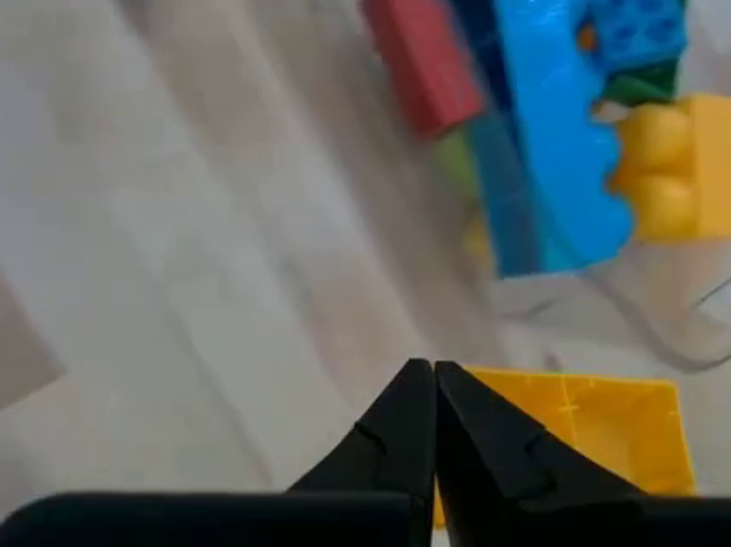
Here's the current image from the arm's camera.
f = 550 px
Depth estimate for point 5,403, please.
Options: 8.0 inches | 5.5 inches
8.0 inches
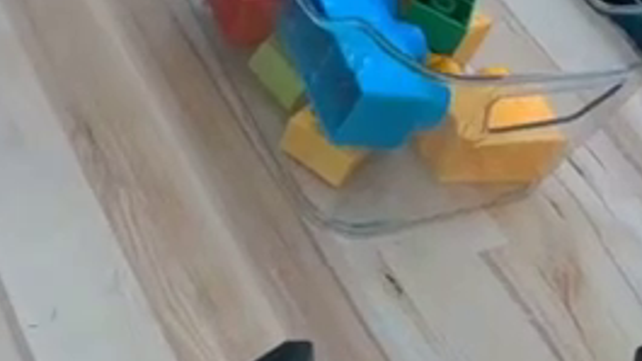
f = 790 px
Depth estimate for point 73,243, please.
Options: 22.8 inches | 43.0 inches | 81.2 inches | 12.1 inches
12.1 inches
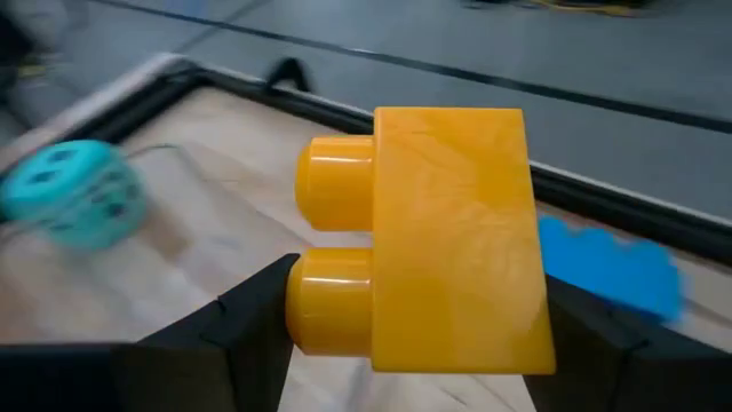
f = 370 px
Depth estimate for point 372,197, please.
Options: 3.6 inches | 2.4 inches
3.6 inches
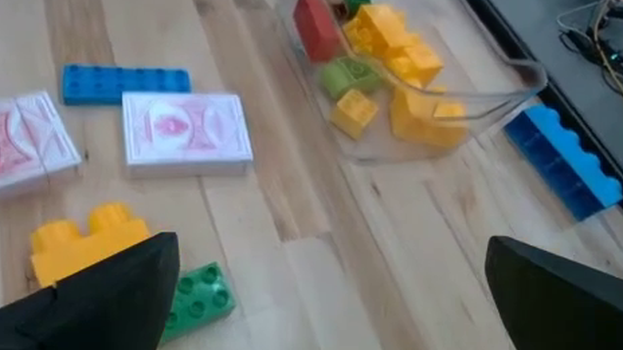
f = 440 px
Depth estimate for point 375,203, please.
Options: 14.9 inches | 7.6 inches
14.9 inches
